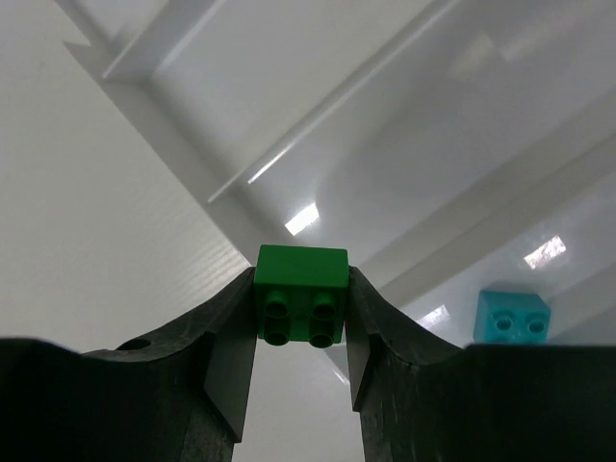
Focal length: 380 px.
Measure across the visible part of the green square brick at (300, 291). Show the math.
Physical size ~ 3.4 cm
Endpoints: (297, 340), (303, 247)
Apparent size = sqrt((303 - 297)**2 + (340 - 247)**2) = 93 px
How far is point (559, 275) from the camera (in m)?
0.205
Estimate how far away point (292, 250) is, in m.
0.135
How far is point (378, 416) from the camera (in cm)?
6.5
